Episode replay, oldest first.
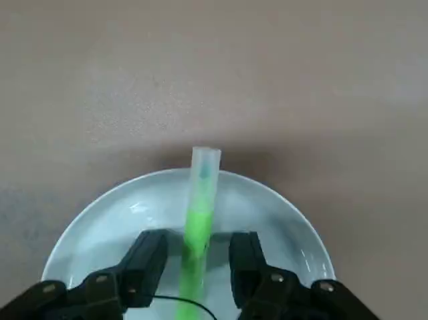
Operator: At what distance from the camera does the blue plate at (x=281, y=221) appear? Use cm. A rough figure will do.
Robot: 17
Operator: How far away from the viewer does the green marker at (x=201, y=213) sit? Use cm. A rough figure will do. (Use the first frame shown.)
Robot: 15
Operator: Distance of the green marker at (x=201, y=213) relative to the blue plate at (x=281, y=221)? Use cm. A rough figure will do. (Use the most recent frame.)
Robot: 5
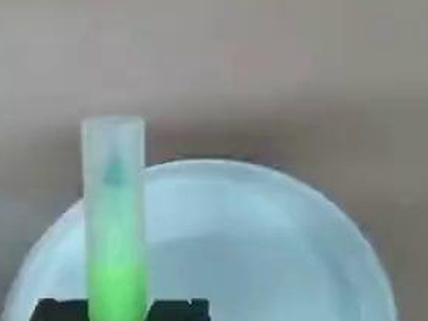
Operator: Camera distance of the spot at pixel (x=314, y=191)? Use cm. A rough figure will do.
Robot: 27
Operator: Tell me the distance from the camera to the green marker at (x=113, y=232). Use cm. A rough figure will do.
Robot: 13
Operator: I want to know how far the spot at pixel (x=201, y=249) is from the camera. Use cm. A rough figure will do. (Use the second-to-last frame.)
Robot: 15
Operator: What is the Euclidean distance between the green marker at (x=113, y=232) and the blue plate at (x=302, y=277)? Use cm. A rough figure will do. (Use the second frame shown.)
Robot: 17
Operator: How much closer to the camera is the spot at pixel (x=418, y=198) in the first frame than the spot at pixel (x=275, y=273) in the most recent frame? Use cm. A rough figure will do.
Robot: 10
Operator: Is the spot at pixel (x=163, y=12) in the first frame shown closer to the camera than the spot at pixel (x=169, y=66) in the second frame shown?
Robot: Yep
